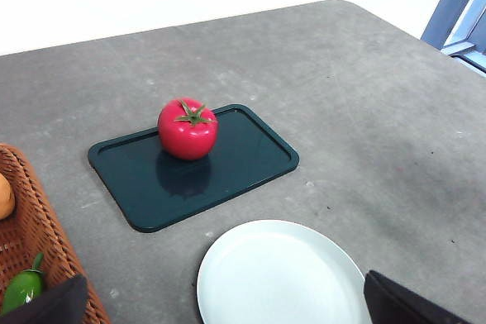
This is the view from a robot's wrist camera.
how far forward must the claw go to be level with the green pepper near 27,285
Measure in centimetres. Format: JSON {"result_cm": 17.3}
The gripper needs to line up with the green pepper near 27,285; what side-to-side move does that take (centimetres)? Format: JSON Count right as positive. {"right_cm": -17.4}
